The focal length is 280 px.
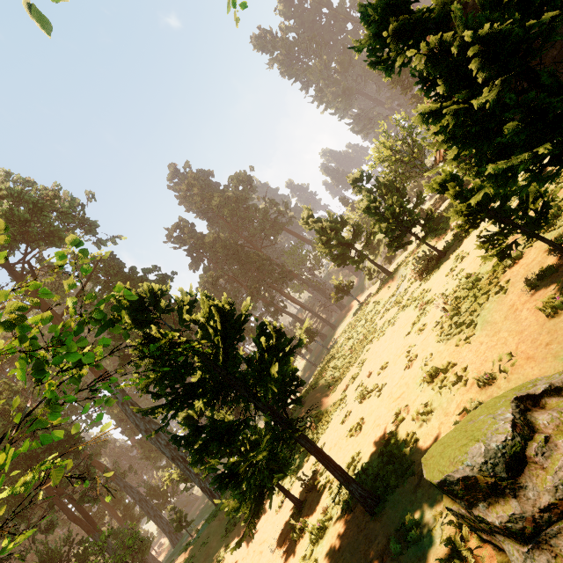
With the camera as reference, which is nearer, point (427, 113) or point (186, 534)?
point (427, 113)

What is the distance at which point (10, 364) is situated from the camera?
4038 cm

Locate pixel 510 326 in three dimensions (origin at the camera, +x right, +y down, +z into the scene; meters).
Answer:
(5.62, 1.11, 6.90)

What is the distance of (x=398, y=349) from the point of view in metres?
13.5

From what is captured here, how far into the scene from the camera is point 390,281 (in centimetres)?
2528

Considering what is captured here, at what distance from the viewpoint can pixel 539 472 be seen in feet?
10.5

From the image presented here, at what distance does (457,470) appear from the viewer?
3.58 meters

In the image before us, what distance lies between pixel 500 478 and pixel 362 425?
8.44 metres

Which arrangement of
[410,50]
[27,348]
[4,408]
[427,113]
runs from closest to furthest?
[410,50], [427,113], [27,348], [4,408]

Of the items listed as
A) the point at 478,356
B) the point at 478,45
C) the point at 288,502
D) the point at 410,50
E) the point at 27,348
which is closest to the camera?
the point at 478,45

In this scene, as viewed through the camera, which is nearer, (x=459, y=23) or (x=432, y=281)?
(x=459, y=23)

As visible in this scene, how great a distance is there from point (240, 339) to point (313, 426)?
38.8 feet

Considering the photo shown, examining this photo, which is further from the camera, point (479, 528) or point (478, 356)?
point (478, 356)

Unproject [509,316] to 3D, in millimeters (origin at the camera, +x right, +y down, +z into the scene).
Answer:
(5867, 893, 7234)

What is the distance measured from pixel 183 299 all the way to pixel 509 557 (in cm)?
825

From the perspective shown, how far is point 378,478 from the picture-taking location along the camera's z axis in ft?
25.1

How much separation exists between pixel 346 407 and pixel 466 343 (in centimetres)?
817

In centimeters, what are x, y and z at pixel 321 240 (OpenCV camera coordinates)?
(407, -416, 2866)

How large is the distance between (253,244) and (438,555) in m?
53.9

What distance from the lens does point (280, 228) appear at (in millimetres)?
57062

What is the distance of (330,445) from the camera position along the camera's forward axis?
42.2ft

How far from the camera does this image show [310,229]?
30.0m

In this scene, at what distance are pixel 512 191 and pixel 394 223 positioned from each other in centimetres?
1147
